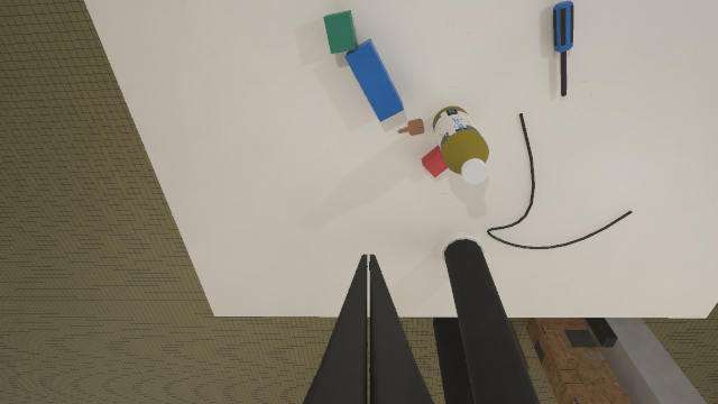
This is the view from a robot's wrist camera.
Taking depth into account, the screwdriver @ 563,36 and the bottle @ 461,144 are 21.7 centimetres apart.
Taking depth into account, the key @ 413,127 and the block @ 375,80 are 11.5 centimetres apart.
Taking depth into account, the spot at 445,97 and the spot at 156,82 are 47.5 centimetres apart.
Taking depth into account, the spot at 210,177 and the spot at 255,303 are 34.9 centimetres apart.
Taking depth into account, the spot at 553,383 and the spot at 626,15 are 182.8 centimetres apart.
